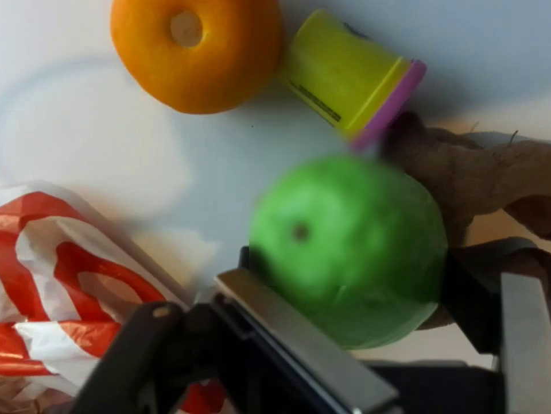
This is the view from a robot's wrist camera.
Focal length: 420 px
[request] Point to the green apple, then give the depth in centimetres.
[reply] (x=347, y=241), 12.6 cm
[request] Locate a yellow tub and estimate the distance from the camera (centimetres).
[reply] (x=335, y=75), 18.4 cm
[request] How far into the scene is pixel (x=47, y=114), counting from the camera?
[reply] 23.7 cm
